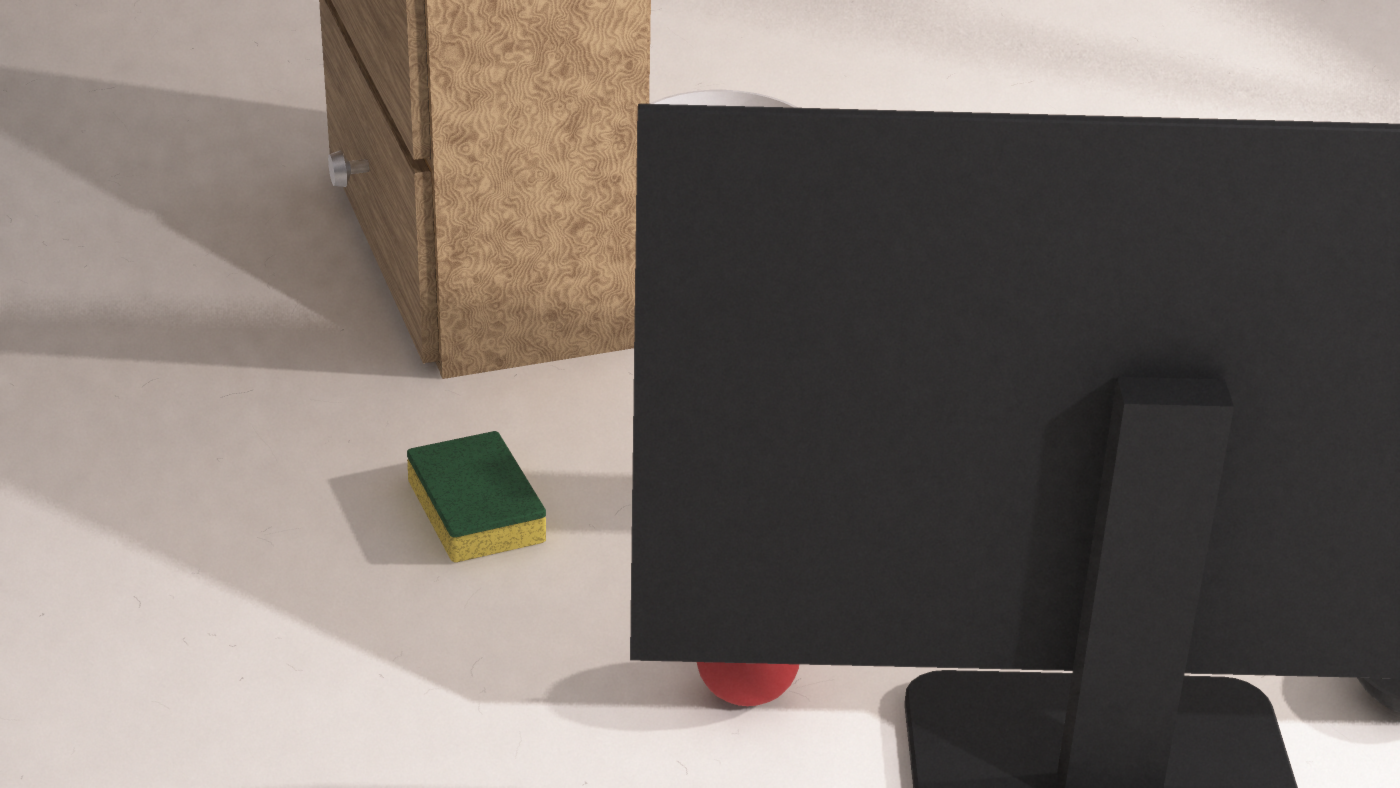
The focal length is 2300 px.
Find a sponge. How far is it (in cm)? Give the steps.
Location: (476, 496)
Endpoints: (423, 507), (529, 483)
Size in the image = √((529 - 423)² + (507 - 483)²) = 109 px
True size ≈ 7.0 cm
Distance from the camera = focal length · true size / size in the image = 2300 · 7.0 / 109 = 147.7 cm
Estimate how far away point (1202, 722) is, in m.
1.355
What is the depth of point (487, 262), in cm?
162.1
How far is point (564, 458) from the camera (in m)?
1.582
